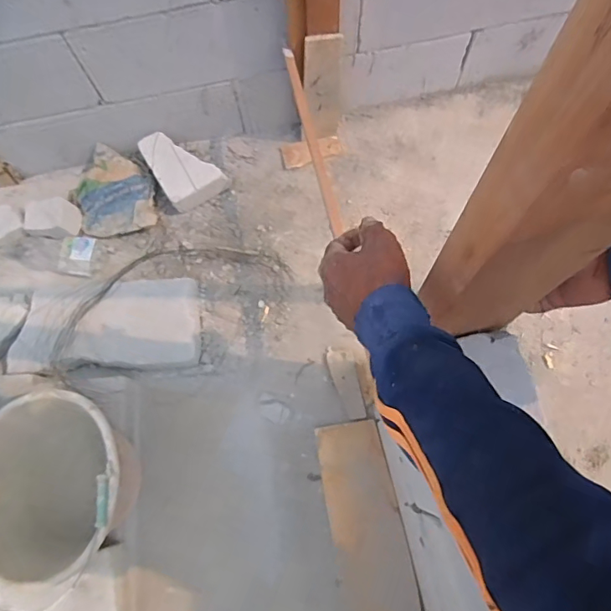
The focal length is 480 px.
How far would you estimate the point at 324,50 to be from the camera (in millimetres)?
1070

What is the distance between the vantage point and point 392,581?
101.0 cm

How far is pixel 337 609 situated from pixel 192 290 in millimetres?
759

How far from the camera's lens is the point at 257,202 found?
1310mm

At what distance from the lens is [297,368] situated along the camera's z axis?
1.16 meters

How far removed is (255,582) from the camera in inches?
39.77

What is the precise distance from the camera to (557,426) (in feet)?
3.60

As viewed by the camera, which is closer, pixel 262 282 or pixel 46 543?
pixel 46 543

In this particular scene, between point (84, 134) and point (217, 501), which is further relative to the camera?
point (84, 134)

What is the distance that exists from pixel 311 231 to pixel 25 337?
0.72 m

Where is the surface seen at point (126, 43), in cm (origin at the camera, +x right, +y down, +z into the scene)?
(-37.6, -55.2, 103.0)

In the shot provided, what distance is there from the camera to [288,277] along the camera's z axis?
123.5 centimetres

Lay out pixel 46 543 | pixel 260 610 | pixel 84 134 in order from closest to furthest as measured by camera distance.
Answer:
1. pixel 46 543
2. pixel 260 610
3. pixel 84 134

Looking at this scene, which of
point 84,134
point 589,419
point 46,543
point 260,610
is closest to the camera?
point 46,543

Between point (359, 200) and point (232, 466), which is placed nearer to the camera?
point (232, 466)

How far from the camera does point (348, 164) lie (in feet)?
4.41

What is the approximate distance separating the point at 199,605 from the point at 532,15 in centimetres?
157.5

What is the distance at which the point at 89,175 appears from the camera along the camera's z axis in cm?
126.1

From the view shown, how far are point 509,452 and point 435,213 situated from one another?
1.10m

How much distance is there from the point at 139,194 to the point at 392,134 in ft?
2.36

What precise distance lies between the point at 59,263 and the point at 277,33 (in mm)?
769

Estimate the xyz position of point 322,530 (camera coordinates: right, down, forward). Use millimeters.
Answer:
(38, 482, 1043)

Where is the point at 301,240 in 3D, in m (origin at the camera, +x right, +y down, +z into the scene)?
(-0.009, -0.171, 1.274)
